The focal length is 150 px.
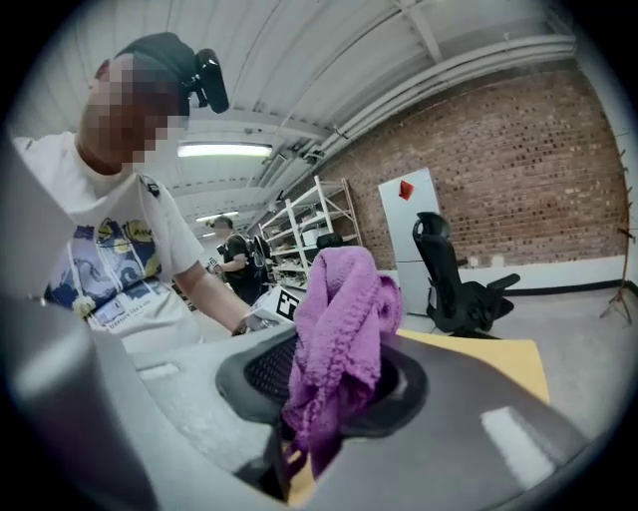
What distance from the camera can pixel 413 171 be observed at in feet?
5.20

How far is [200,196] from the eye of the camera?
9.284ft

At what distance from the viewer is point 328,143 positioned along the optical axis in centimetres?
191.0

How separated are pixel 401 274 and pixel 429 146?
5.092 ft

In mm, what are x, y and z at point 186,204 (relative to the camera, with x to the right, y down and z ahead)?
(-3341, -1229, 2850)

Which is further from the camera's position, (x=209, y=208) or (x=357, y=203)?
(x=209, y=208)

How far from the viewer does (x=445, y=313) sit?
0.80m

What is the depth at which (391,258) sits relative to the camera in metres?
2.16

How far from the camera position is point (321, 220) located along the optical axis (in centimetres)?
243.8

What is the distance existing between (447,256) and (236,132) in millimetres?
2536

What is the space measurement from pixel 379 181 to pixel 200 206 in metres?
4.23

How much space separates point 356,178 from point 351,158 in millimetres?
338

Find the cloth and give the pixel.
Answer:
[339,334]

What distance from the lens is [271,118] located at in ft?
4.83

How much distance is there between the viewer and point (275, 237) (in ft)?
11.37

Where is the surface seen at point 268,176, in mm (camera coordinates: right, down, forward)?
(-1092, -1544, 2697)

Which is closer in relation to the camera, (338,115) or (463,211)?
(463,211)

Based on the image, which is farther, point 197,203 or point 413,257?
point 197,203
